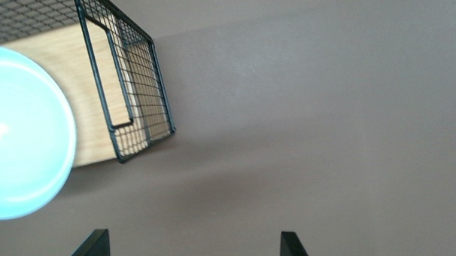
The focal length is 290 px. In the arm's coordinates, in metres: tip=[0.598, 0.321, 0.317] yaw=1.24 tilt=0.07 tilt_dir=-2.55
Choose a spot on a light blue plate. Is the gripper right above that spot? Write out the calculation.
Light blue plate: at (25, 132)
Where the gripper would land: (219, 154)
Offset right in the image: about -0.210 m
Offset up in the image: about 0.052 m
Image right, in the arm's axes = (cos(yaw), sin(yaw)) = (cos(1.24), sin(1.24)) = (0.325, 0.946)
Image up, in the arm's axes = (-sin(yaw), cos(yaw)) = (-0.946, 0.325)
Move = offset right * image right + offset up * image up = -0.210 * (0.325, 0.946) + 0.052 * (-0.946, 0.325) = (-0.117, -0.182) m
New position = tip + move = (0.598, 0.321) + (-0.117, -0.182) = (0.481, 0.139) m
Distance to move = sqrt((-0.117)^2 + (-0.182)^2) = 0.216 m
Lined up (within 0.02 m)? 0.216 >= 0.02, so no
